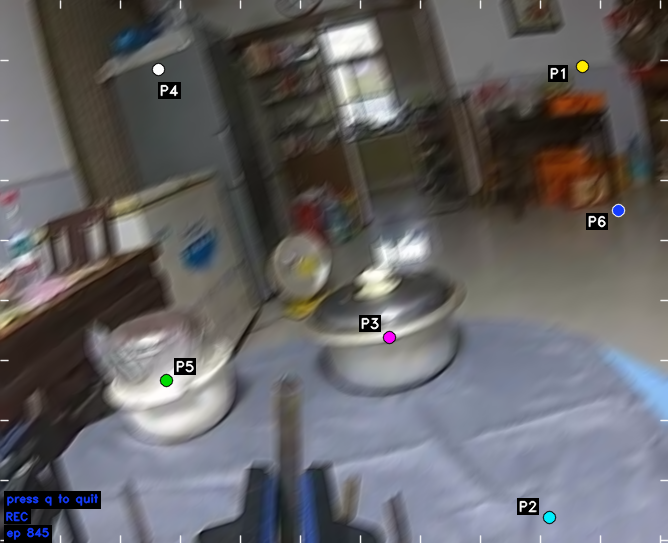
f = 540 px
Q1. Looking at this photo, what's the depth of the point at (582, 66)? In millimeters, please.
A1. 4201 mm

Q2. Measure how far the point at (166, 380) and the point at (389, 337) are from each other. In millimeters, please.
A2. 280 mm

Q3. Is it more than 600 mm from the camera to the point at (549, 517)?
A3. no

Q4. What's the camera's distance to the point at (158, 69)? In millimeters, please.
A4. 2901 mm

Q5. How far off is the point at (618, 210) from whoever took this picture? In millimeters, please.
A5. 3565 mm

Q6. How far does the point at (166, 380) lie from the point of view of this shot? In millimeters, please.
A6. 633 mm

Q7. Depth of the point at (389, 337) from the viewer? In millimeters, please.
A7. 629 mm

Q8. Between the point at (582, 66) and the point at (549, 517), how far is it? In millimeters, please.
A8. 4811 mm

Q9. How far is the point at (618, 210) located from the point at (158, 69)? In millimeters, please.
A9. 3286 mm

